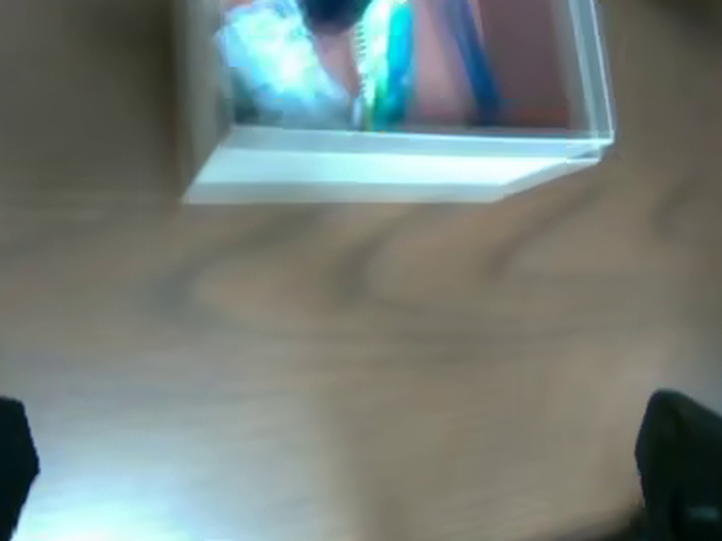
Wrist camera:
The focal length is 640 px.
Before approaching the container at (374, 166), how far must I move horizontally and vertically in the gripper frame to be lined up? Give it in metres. right 0.025; down 0.044
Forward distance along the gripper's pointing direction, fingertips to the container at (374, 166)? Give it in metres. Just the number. 0.203
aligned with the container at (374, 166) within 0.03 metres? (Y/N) N.
